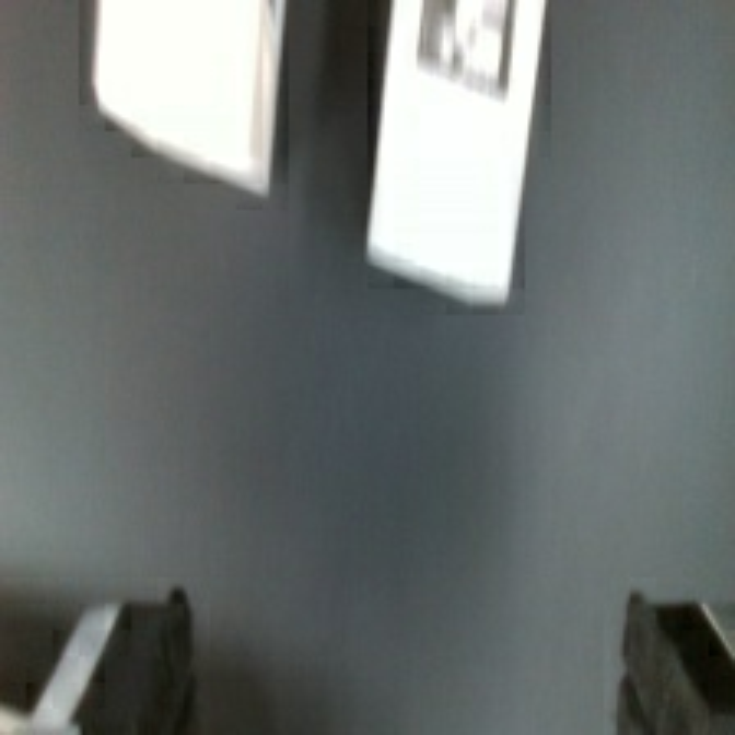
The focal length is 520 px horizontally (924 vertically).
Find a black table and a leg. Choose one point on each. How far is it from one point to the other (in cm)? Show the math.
Black table: at (362, 428), depth ≈ 14.1 cm
Leg: at (454, 149), depth ≈ 10.6 cm
Offset across the image ≈ 4.0 cm
Depth offset = 14.1 - 10.6 = 3.5 cm
Distance = sqrt(offset across the image^2 + depth offset^2) = sqrt(4.0^2 + 3.5^2) = 5.3 cm
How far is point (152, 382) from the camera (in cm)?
13.7
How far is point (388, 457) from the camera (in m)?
0.14
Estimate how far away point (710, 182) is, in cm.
14.2
